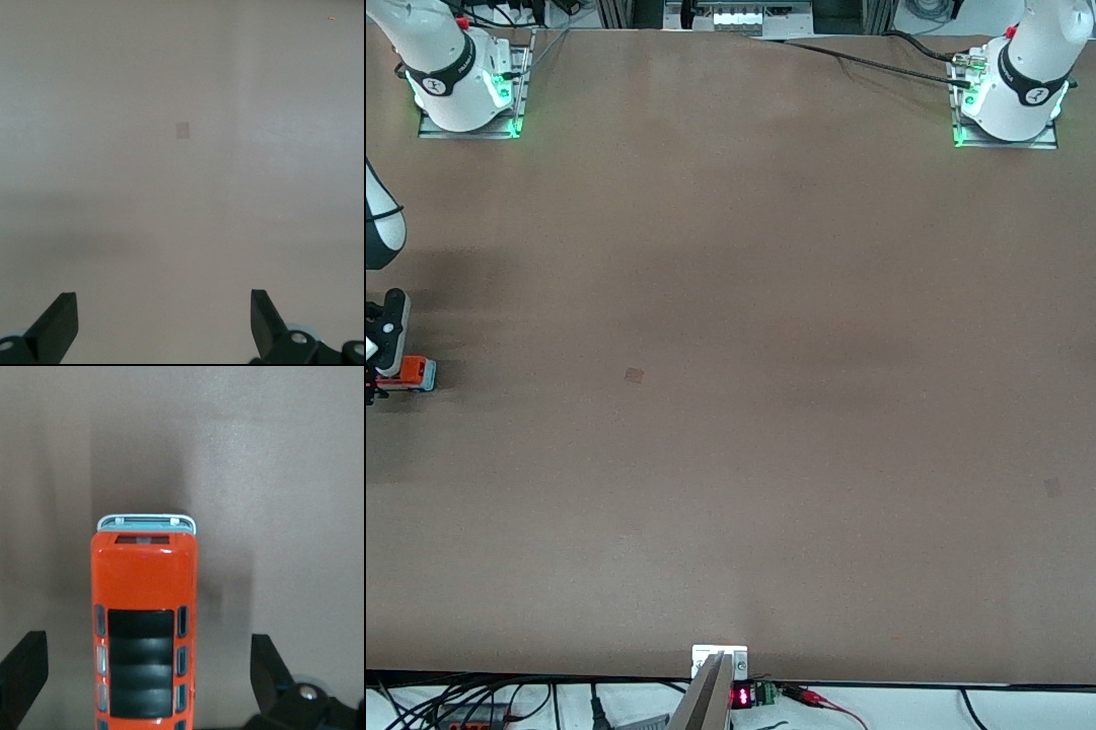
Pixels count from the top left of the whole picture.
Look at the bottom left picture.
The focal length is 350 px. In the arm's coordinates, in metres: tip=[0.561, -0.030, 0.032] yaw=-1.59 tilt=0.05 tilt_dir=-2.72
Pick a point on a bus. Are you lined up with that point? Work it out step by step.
Bus: at (144, 596)
Going straight down, the gripper lands at: (152, 642)
Offset right in the picture ≈ -0.003 m
Offset up in the picture ≈ 0.031 m
Picture right, in the arm's axes = (cos(yaw), sin(yaw)) = (cos(-1.59), sin(-1.59)) = (-0.019, -1.000)
Picture up, in the arm's axes = (-sin(yaw), cos(yaw)) = (1.000, -0.019)
Move = offset right × picture right + offset up × picture up = -0.003 × (-0.019, -1.000) + 0.031 × (1.000, -0.019) = (0.031, 0.002) m
New position = tip + move = (0.561, -0.030) + (0.031, 0.002) = (0.592, -0.028) m
Length of the move = √(0.031² + 0.002²) = 0.031 m
Lined up (within 0.02 m)? 0.031 ≥ 0.02, so no
